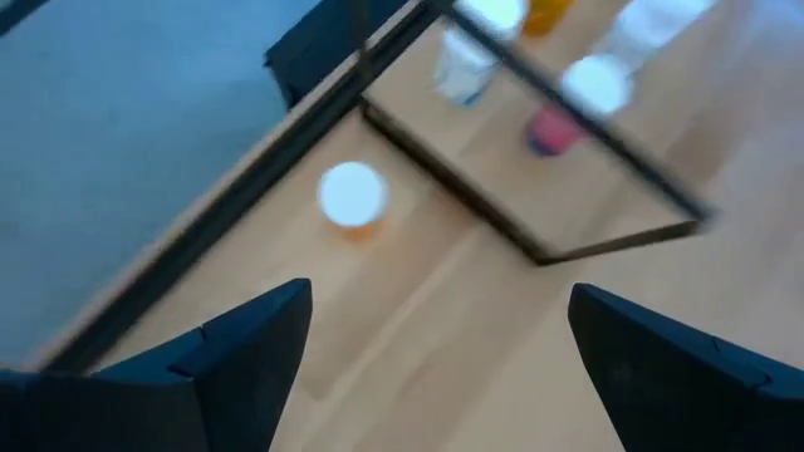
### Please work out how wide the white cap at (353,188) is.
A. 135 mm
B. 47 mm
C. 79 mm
B.

